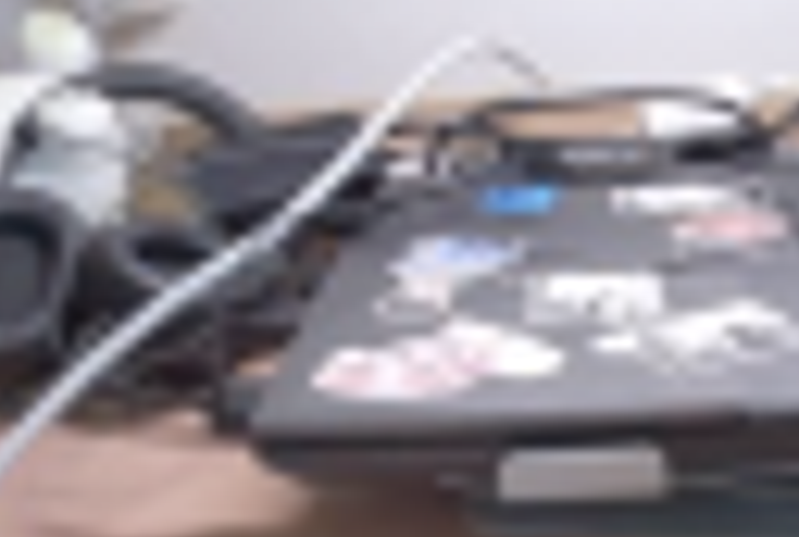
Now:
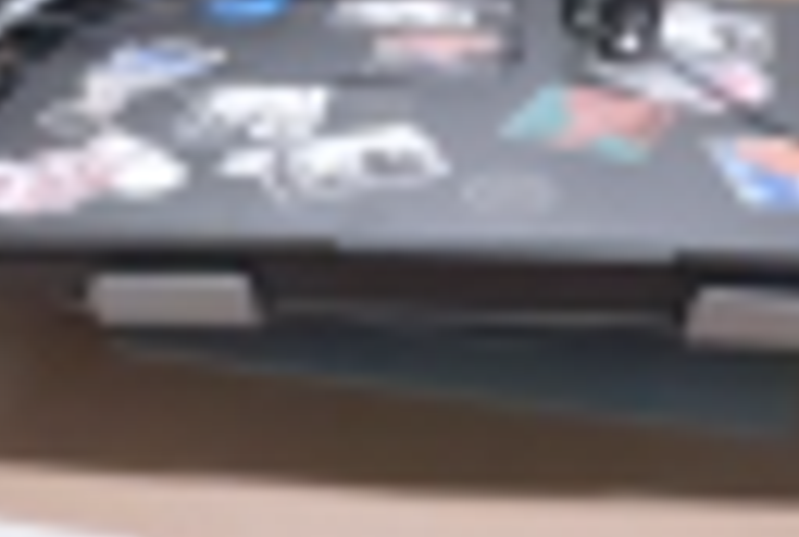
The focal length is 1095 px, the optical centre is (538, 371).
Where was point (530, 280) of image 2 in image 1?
out of view
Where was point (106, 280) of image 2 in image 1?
[516, 458]
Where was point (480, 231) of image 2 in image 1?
out of view
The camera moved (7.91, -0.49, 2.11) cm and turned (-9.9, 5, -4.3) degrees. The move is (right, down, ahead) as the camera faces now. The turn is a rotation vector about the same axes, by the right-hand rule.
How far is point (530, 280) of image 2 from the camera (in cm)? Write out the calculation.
Same point in image 1: out of view, so can't triangulate
Depth ≈ 26.7 cm
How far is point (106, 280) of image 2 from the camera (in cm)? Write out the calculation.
Same point in image 1: (516, 458)
Lens distortion: too large to triangulate
Depth ≈ 26.3 cm
